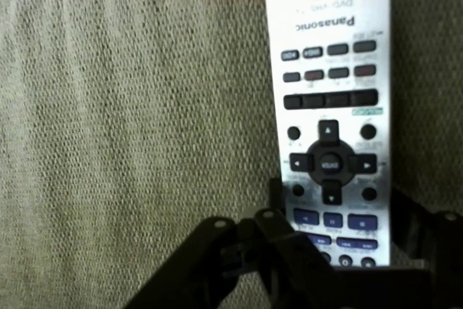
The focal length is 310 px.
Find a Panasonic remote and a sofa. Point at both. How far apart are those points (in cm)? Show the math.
Panasonic remote: pixel (332, 133), depth ≈ 13.7 cm
Sofa: pixel (146, 137), depth ≈ 18.8 cm
Gap in the image plane ≈ 10.1 cm
Depth gap = 18.8 - 13.7 = 5.1 cm
Distance = sqrt(gap in the image plane^2 + depth gap^2) = sqrt(10.1^2 + 5.1^2) = 11.3 cm
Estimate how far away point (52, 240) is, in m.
0.220
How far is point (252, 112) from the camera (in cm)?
16.5
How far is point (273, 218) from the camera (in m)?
0.123
